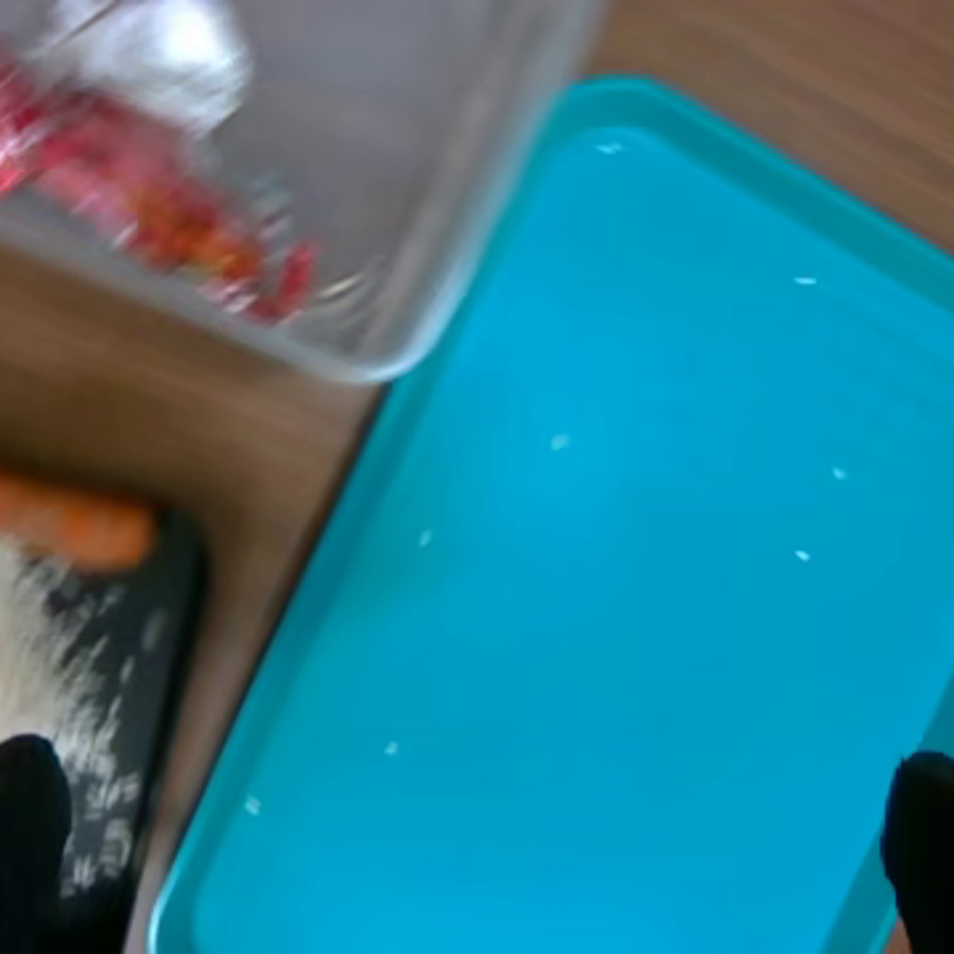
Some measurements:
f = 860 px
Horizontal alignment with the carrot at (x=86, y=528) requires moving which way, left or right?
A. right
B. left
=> B
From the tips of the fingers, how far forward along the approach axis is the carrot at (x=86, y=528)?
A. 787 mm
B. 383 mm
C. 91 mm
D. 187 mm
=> D
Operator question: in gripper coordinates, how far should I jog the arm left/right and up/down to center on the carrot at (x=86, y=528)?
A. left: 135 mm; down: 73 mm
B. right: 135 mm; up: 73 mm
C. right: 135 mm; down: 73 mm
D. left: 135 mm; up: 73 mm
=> A
